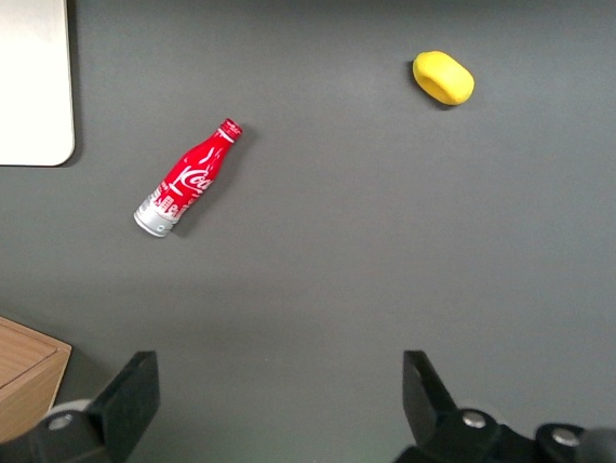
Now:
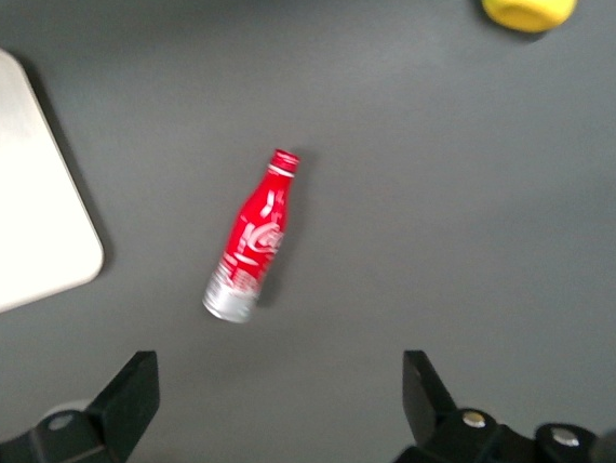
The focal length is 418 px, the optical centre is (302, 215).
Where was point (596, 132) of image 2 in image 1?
[467, 193]
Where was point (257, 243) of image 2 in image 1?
[187, 181]
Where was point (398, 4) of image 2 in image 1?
[353, 48]
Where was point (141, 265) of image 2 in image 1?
[98, 170]
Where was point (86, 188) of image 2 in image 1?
[79, 97]
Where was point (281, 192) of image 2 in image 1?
[220, 150]
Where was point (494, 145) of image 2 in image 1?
[390, 175]
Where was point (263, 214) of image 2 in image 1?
[200, 162]
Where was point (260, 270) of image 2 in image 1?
[184, 202]
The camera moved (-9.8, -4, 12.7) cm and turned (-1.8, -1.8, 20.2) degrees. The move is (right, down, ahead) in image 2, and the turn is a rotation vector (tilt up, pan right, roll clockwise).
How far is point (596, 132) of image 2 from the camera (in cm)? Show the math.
Same point in image 1: (467, 193)
Lens distortion: small
Corrected for the turn = (467, 193) rotated by (1.8, 1.8, -20.2) degrees = (462, 121)
Parallax in x = 462 - 596 = -134 px
Pixels from centre = 462 - 302 = 160 px
Depth = (focal length · move right - pixels from centre · move ahead) / parallax = (418 · (-9.8) - 160 · 12.7) / (-134) = (-4096.4 - 2032) / (-134) = -6128.4 / (-134) = 45.7 cm
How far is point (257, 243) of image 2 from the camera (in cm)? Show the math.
Same point in image 1: (187, 181)
Lens distortion: small
Corrected for the turn = (187, 181) rotated by (1.8, 1.8, -20.2) degrees = (194, 208)
Parallax in x = 194 - 257 = -63 px
Pixels from centre = 194 - 302 = -108 px
Depth = (focal length · move right - pixels from centre · move ahead) / parallax = (418 · (-9.8) - (-108) · 12.7) / (-63) = (-4096.4 - (-1371.6)) / (-63) = -2724.8 / (-63) = 43.3 cm
